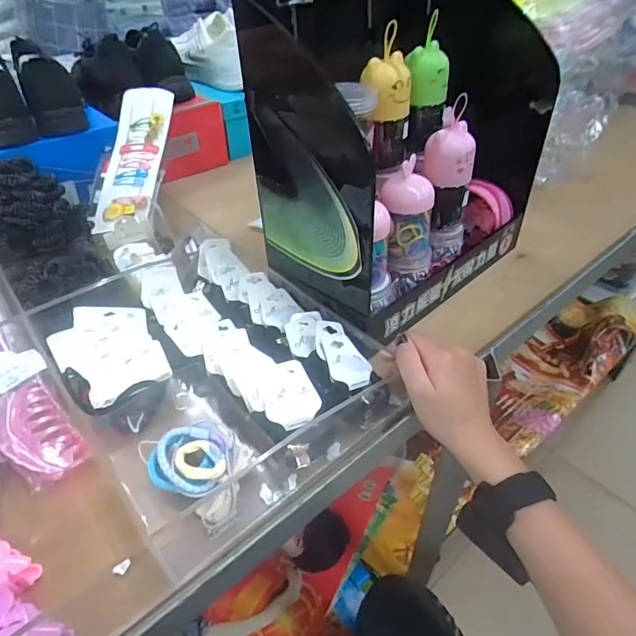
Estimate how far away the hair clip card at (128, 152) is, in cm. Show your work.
Edge pixels: (147, 87), (112, 231)
Physical size ≈ 22.2 cm
Size in the image = √((147 - 112)² + (231 - 87)²) = 148 px
Focal length ≈ 450 px
Depth = focal length × physical size / size in the image = 450 × 22.2 / 148 = 67.5 cm
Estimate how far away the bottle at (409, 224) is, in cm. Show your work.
Edge pixels: (402, 162), (418, 283)
Physical size ≈ 12.8 cm
Size in the image = √((418 - 402)² + (283 - 162)²) = 122 px
Depth = focal length × physical size / size in the image = 450 × 12.8 / 122 = 47.2 cm
